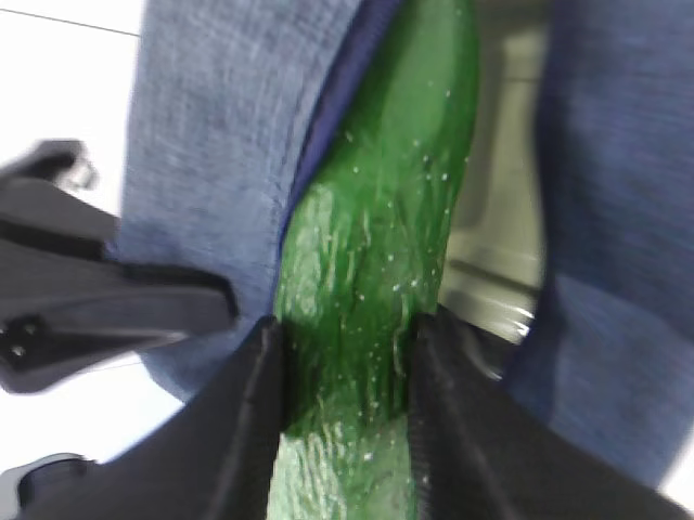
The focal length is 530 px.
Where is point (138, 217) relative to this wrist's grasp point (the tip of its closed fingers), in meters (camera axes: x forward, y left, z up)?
(0.006, 0.049, 0.031)

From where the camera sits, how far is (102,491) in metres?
0.061

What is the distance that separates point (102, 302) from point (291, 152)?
0.237 ft

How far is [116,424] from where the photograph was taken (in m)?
0.929

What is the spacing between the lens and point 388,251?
10.3cm

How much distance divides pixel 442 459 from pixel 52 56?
2.753ft

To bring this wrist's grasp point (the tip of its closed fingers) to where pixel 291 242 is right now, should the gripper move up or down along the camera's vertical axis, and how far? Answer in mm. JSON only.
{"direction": "up", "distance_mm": 25}

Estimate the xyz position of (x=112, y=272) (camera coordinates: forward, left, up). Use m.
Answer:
(0.141, 0.063, -0.009)

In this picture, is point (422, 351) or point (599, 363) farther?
point (599, 363)

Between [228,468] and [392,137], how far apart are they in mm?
63

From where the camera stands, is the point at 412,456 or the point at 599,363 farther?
the point at 599,363

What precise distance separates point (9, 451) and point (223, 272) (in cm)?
104.1

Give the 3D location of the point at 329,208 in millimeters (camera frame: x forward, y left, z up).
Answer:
(102, 4, 6)

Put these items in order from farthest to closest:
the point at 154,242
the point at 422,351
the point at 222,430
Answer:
the point at 154,242 → the point at 422,351 → the point at 222,430

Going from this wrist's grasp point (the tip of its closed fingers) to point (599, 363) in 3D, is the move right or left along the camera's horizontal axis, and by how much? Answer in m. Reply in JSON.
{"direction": "right", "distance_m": 0.066}

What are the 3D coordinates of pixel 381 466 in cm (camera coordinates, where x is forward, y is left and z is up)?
(11.2, -0.7, -4.7)

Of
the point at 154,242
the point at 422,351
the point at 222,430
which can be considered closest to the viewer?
the point at 222,430

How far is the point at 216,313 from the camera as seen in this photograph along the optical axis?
13.2 centimetres

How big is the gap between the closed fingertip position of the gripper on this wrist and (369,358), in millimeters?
16

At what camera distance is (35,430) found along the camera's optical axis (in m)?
0.944

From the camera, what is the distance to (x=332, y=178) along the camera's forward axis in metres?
0.102

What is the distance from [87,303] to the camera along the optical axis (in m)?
0.141

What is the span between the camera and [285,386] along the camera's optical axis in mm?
110

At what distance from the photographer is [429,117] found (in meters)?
0.101

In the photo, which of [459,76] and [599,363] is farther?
[599,363]

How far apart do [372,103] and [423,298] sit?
40 mm
